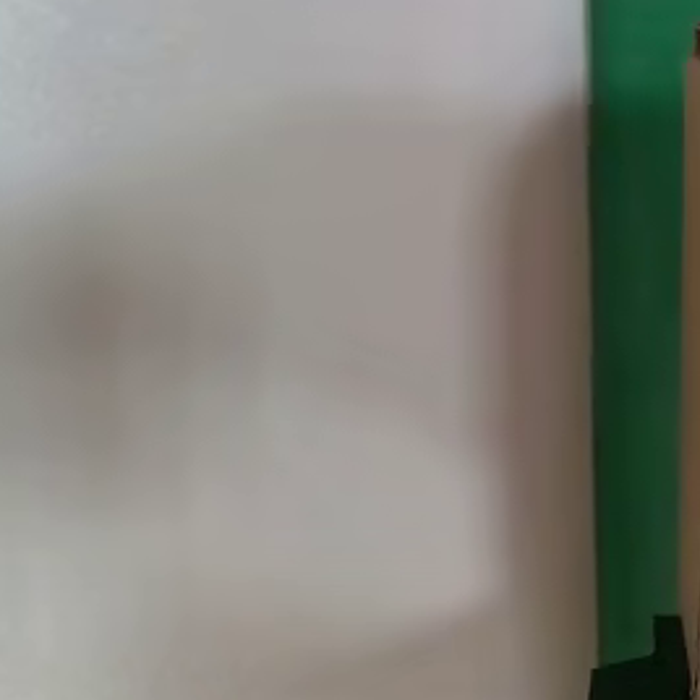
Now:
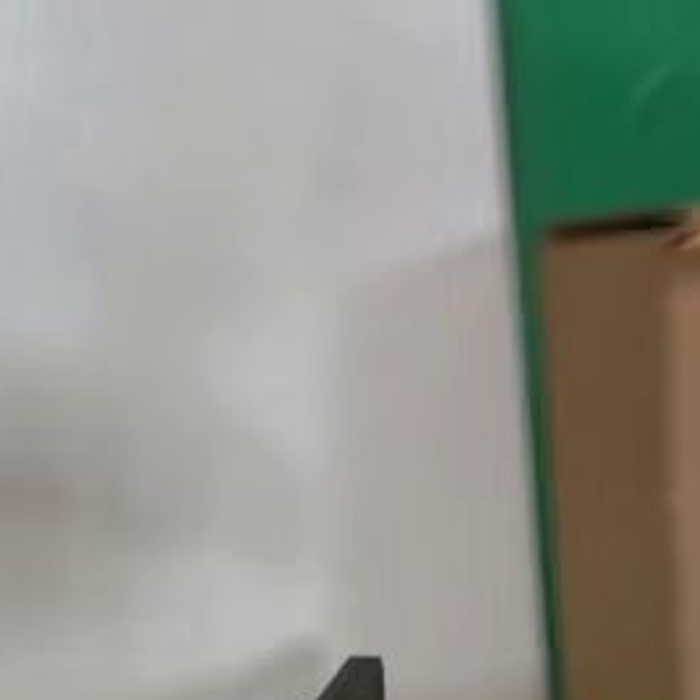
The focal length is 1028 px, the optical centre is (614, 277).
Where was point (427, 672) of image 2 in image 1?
[479, 471]
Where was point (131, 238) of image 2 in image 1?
out of view
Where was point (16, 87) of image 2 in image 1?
out of view
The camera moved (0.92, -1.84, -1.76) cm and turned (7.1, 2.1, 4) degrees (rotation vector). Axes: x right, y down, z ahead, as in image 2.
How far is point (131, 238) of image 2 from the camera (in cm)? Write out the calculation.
In image 1: out of view, so can't triangulate
Depth by eye ~ 19.1 cm
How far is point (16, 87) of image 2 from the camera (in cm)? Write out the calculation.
In image 1: out of view, so can't triangulate
Depth by eye ~ 17.8 cm
